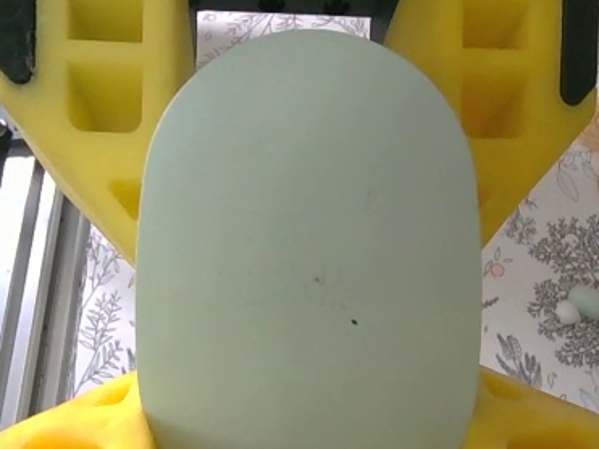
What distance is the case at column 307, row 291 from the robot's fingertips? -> About 1.3 in.
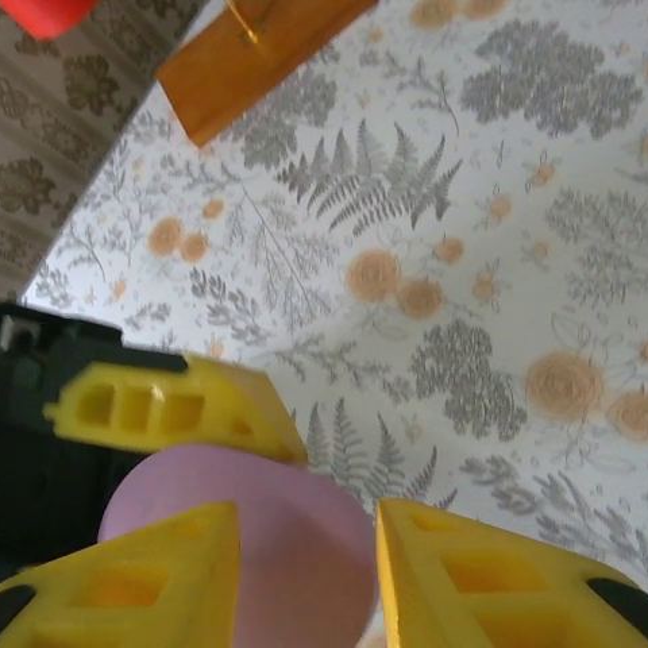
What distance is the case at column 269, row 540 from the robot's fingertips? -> About 0.6 in.
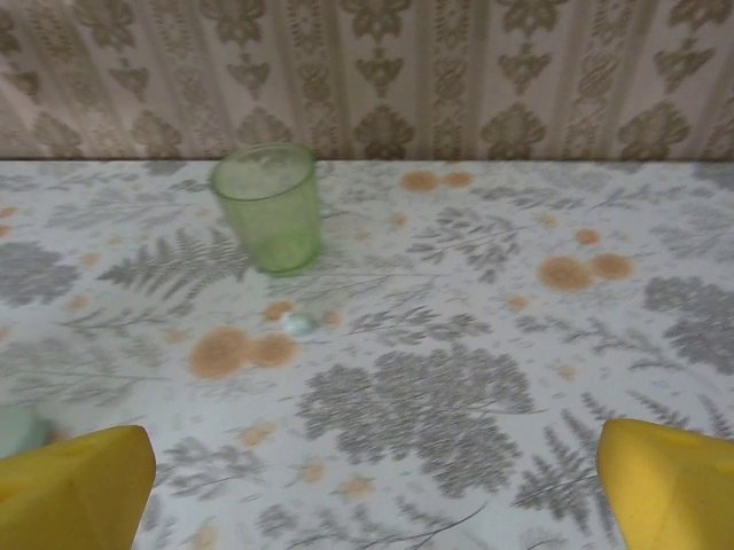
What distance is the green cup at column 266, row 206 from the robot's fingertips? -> About 10.2 in.
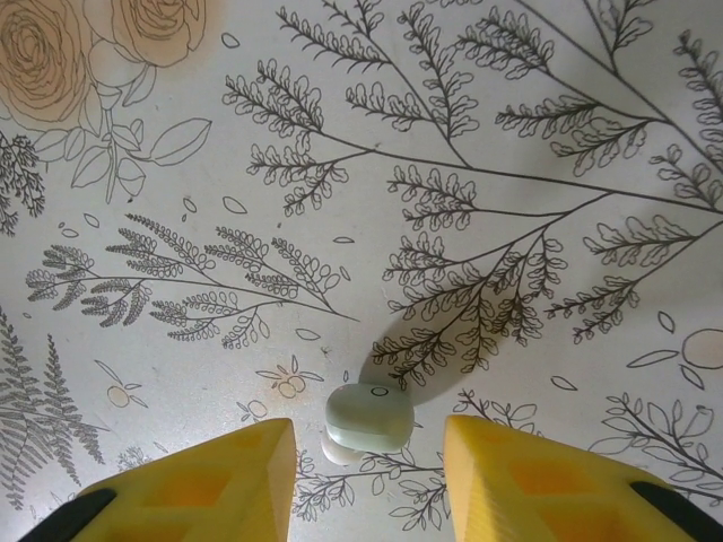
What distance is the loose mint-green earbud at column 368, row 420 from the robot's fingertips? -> About 0.3 in.
